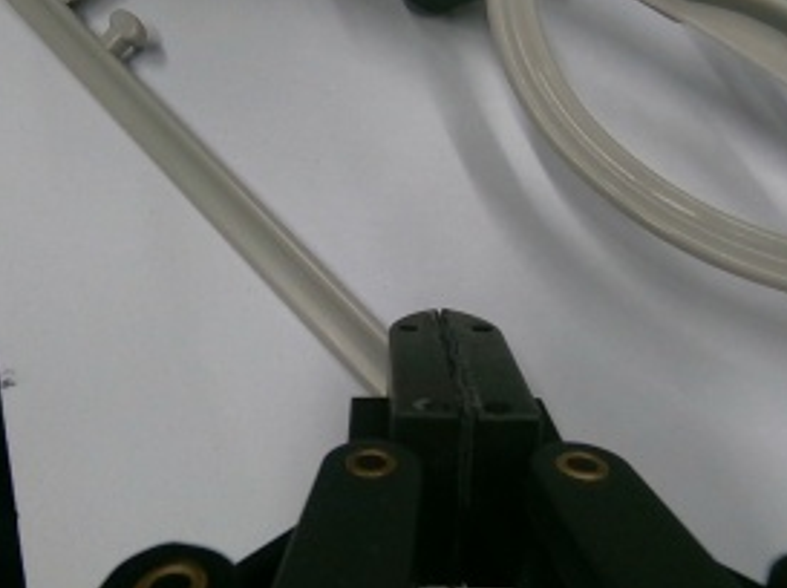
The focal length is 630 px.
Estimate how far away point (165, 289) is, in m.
0.14
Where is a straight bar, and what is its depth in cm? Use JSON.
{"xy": [243, 211], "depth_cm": 14.5}
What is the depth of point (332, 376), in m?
0.12
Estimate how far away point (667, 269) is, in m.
0.13
